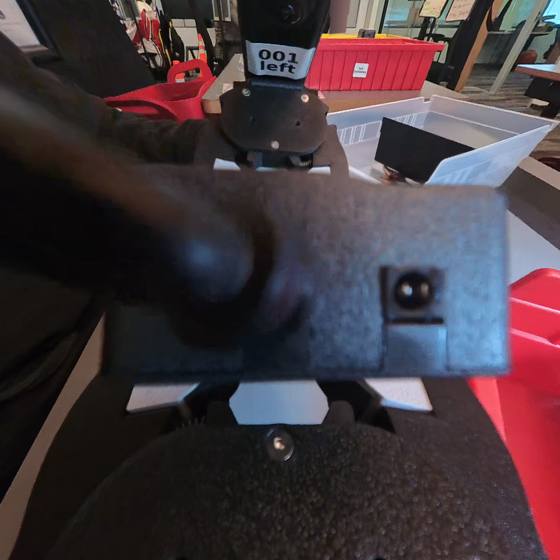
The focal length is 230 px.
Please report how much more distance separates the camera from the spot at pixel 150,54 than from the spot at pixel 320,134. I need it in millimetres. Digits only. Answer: 2976
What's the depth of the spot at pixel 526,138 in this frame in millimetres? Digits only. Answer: 327
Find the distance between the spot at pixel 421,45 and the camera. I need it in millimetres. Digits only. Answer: 647
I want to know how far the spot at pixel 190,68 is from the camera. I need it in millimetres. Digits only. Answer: 905
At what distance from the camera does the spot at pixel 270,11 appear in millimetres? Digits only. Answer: 108
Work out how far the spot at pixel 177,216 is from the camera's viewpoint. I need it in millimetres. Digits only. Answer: 42
